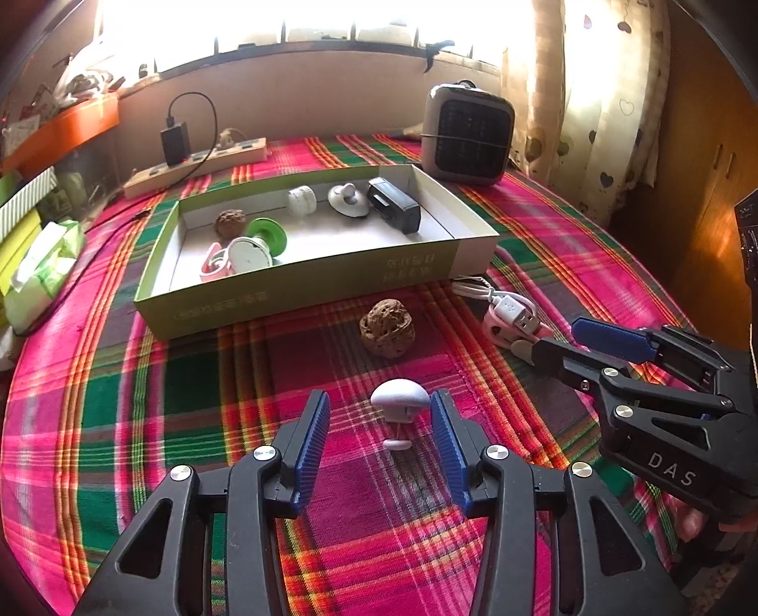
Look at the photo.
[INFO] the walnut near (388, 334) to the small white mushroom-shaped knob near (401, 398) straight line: 0.03 meters
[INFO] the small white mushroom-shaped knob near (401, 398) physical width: 0.02 meters
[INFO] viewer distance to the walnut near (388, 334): 0.14 meters
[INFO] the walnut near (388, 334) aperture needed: 0.03 meters
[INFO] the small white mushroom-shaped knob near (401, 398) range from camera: 0.12 meters
